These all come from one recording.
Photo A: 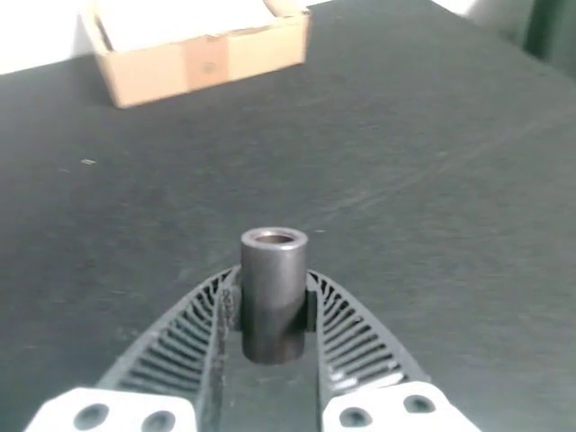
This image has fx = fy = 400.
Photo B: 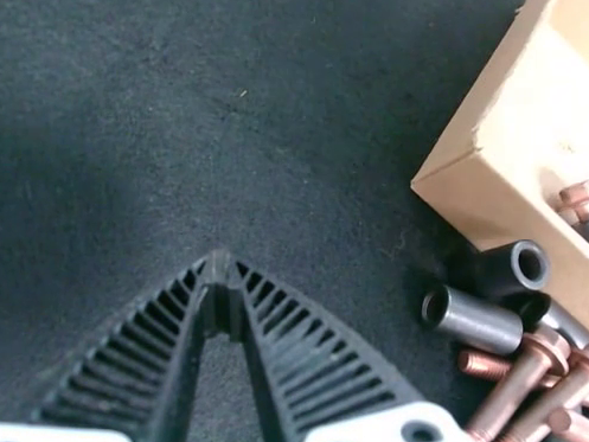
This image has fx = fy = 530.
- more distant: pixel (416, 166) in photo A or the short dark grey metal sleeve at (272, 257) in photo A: pixel (416, 166) in photo A
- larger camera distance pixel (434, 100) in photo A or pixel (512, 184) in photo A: pixel (434, 100) in photo A
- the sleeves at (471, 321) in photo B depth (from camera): 19.0 cm
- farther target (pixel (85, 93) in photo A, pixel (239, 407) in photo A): pixel (85, 93) in photo A
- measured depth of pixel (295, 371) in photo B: 9.4 cm
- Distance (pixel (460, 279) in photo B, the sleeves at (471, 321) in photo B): 2.4 cm
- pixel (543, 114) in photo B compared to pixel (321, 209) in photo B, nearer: pixel (321, 209) in photo B
